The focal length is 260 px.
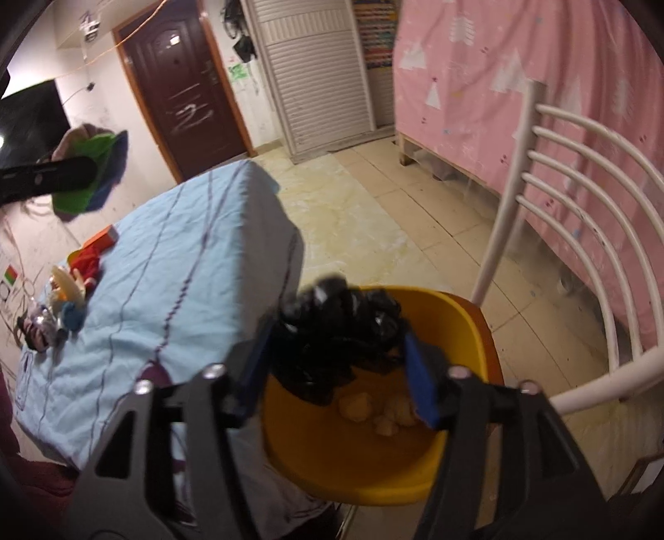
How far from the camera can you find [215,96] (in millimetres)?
1851

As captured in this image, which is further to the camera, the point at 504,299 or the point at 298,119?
the point at 298,119

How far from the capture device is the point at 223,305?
166mm

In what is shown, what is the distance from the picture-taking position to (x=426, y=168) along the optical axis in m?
1.534

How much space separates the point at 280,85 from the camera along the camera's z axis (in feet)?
4.923

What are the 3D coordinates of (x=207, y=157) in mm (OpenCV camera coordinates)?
(-1312, -1067, 2213)

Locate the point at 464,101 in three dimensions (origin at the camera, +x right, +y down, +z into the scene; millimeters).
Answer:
(599, -751, 910)

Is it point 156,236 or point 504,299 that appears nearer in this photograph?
point 156,236

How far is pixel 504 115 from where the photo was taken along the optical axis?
0.753 metres

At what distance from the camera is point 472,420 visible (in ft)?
0.171

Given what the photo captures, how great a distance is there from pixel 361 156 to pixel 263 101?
3.746 feet

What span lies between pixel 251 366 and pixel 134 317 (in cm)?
16.9

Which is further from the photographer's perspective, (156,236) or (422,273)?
(422,273)

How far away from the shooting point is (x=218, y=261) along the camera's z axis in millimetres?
196

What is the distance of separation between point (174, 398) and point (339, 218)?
1.378 metres

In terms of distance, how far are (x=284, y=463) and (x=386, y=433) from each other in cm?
22.4

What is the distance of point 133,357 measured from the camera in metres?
0.142

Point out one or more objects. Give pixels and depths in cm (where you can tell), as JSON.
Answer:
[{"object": "basin", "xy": [374, 465]}, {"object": "black bag", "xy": [340, 328], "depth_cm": 10.0}, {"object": "white chair", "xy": [599, 285]}]
